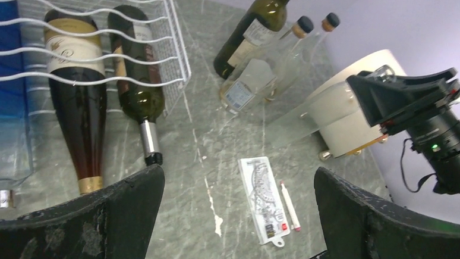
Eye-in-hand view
The amber wine bottle located at 78,100 is located 327 mm from the end effector's fingertips.
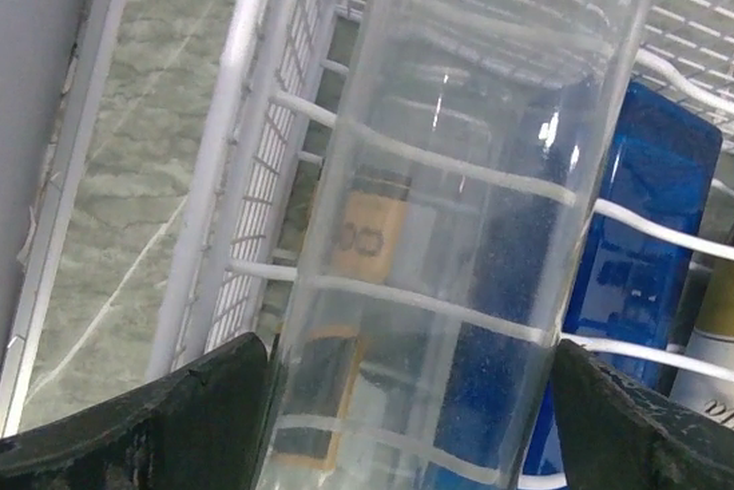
The bottle located at 663,154 is located 129 mm from the end effector's fingertips.
